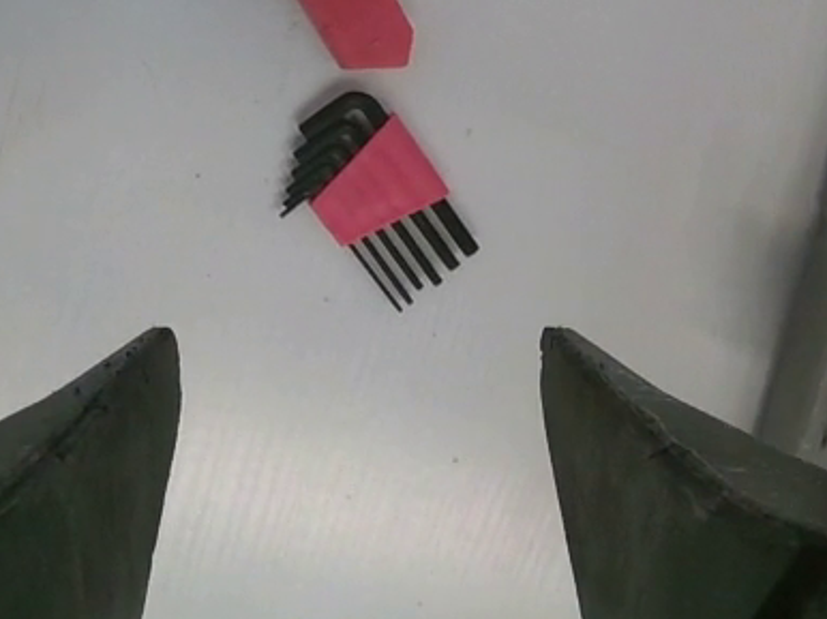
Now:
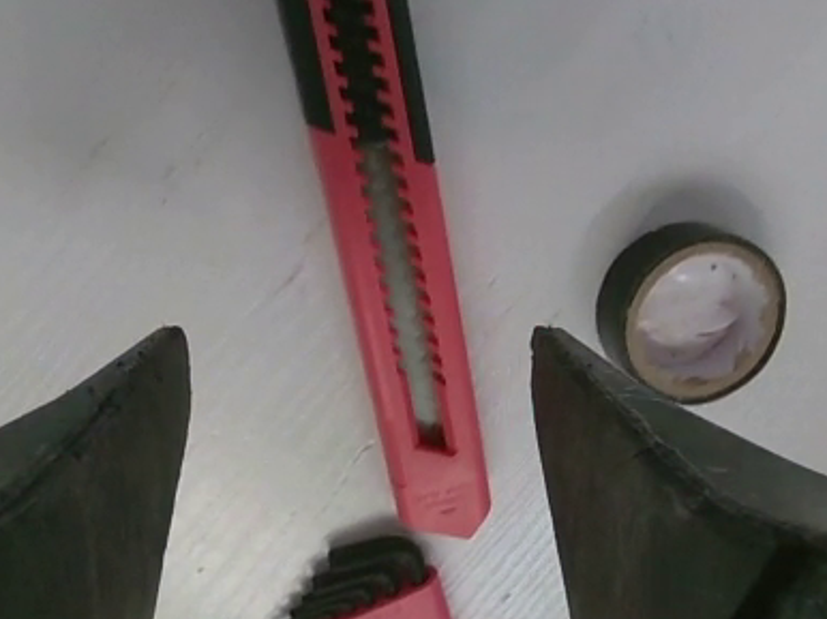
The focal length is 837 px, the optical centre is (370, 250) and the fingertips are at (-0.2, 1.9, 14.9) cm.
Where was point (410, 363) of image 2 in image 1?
out of view
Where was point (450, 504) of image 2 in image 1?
[378, 38]
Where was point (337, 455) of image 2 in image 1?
[275, 40]
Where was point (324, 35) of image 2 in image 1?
out of view
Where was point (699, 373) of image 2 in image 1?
out of view
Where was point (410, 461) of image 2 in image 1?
[329, 11]
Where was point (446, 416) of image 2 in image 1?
out of view
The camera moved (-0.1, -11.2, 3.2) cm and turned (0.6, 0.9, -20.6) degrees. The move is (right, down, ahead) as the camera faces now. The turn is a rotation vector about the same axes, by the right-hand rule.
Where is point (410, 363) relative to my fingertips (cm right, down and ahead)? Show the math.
In image 1: out of view, so can't triangulate
Depth by eye: about 18.5 cm
Right of the camera = (x - centre x) * depth / focal length = (410 - 370) * 18.5 / 837 = 0.9 cm
Down from the camera = (y - centre y) * depth / focal length = (363 - 250) * 18.5 / 837 = 2.5 cm
From the fingertips = (right, down, depth) - fingertips = (0.9, 2.5, 18.5) - (-0.2, 1.9, 14.9) = (1.1, 0.6, 3.6) cm
Between the fingers? no
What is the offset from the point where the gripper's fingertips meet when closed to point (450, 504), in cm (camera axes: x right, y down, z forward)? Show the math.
In image 1: (378, 38)
Lens distortion: small
Without the rotation = (378, 38) rotated by (-0.6, -0.9, 20.6) degrees = (437, 61)
Parallax in y = 61 - 504 = -443 px
Pixels from centre = 61 - 250 = -189 px
Depth = (focal length * move down - pixels from centre * move ahead) / parallax = (837 * (-11.2) - (-189) * 3.2) / (-443) = (-9374.4 - (-604.8)) / (-443) = -8769.6 / (-443) = 19.8 cm
Right of the camera = (x - centre x) * depth / focal length = (450 - 370) * 19.8 / 837 = 1.9 cm
Down from the camera = (y - centre y) * depth / focal length = (504 - 250) * 19.8 / 837 = 6.0 cm
From the fingertips = (right, down, depth) - fingertips = (1.9, 6.0, 19.8) - (-0.2, 1.9, 14.9) = (2.1, 4.1, 4.9) cm
Between the fingers? no
